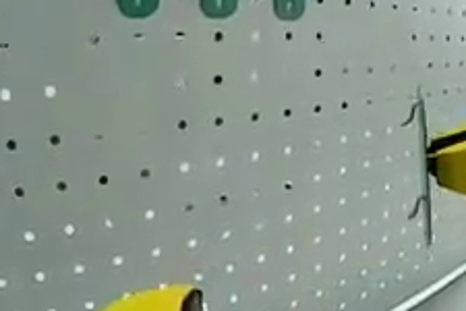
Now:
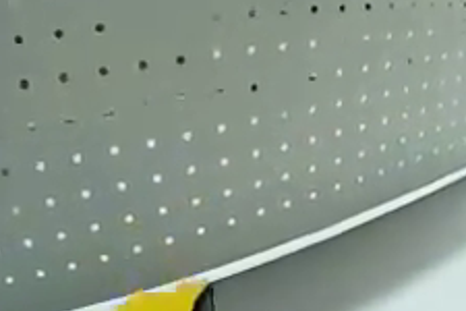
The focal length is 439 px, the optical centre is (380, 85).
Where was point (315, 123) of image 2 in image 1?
[266, 270]
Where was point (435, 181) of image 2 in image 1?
[402, 302]
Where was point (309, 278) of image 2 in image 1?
out of view
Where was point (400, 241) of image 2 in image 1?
out of view
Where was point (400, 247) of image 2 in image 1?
out of view
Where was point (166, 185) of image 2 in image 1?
out of view
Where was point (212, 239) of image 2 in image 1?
out of view
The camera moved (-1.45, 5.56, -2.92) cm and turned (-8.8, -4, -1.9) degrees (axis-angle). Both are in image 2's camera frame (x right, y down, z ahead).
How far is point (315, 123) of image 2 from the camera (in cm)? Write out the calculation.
In image 1: (266, 270)
Lens distortion: too large to triangulate
Depth ≈ 34.5 cm
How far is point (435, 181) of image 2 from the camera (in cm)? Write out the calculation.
In image 1: (402, 302)
Lens distortion: too large to triangulate
Depth ≈ 47.8 cm
